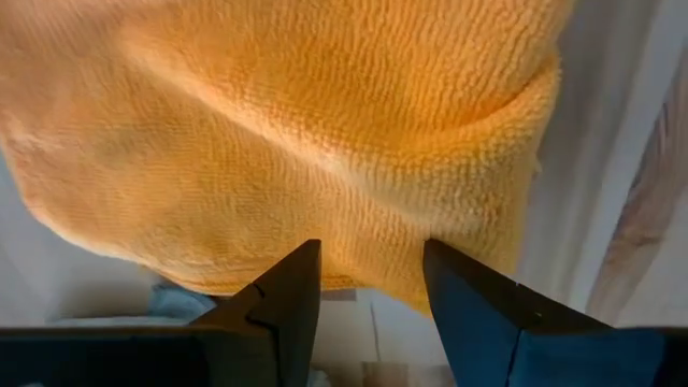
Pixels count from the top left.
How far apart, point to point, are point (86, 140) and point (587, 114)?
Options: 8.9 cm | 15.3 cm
15.3 cm
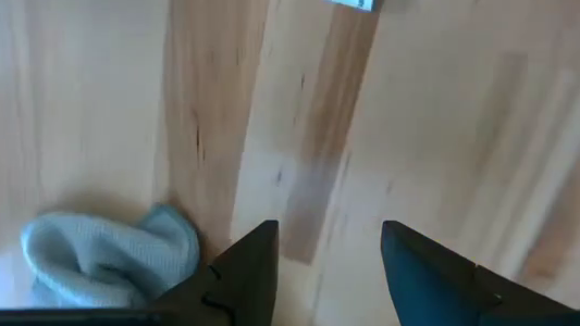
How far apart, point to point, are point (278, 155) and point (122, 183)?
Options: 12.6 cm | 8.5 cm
8.5 cm
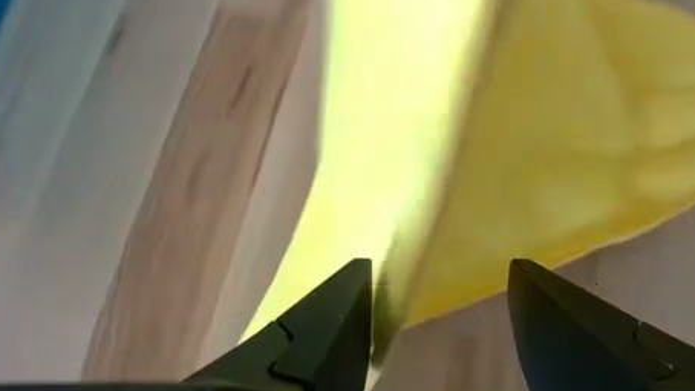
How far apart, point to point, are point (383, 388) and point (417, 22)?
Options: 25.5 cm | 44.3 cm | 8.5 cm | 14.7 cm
14.7 cm
